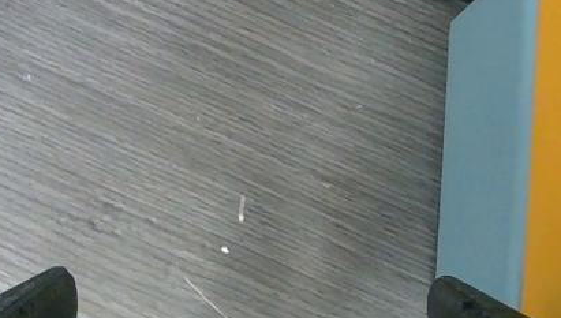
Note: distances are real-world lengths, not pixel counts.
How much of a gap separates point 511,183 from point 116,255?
0.148 m

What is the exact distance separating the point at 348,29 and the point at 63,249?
0.476ft

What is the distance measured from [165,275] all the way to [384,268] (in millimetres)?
88

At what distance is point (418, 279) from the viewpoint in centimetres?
23.9

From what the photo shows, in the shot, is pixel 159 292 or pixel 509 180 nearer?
pixel 509 180

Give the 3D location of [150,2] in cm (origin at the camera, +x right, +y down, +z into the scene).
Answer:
(-5.2, -6.3, 24.2)

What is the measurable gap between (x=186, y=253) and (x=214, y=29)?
9.1cm

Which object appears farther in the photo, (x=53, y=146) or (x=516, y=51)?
(x=53, y=146)

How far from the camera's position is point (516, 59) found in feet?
0.574

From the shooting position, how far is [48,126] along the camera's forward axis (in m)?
0.234

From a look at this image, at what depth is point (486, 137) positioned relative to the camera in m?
0.191

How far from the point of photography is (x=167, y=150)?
0.237 meters

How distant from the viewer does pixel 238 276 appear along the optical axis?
234 millimetres

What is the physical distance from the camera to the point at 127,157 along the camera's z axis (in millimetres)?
235

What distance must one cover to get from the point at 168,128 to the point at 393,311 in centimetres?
11.7

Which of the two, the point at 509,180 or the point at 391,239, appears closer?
the point at 509,180

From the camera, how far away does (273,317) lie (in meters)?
0.233

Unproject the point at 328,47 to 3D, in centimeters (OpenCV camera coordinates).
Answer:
(1.9, -4.5, 24.5)

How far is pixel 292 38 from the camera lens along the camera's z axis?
0.244 m

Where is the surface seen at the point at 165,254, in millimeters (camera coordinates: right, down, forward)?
(-46, 38, 233)

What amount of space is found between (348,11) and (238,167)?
3.05 inches
